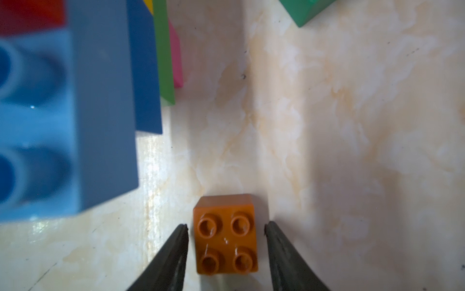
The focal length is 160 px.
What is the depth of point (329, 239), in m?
0.101
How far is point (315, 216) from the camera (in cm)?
10.2
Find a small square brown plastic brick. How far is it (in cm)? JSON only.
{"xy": [225, 230], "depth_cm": 8.6}
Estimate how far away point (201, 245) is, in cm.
8.6
